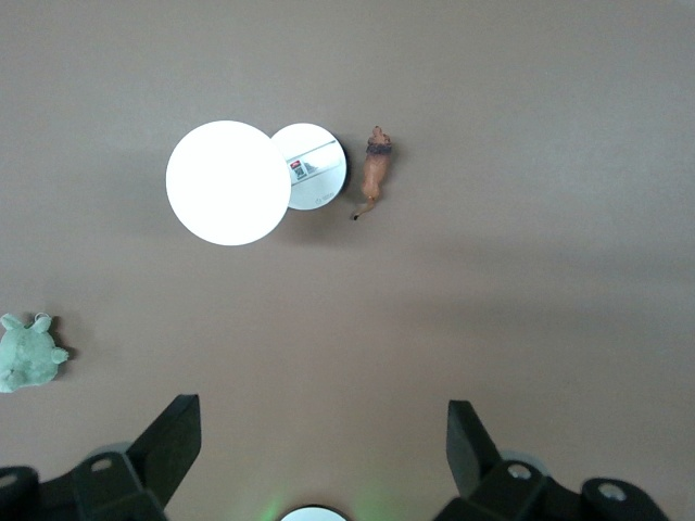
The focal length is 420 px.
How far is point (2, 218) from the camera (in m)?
0.63
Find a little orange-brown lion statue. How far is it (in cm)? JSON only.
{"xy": [377, 160], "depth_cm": 54.8}
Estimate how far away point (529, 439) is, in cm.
67.7
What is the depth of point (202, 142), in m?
0.39
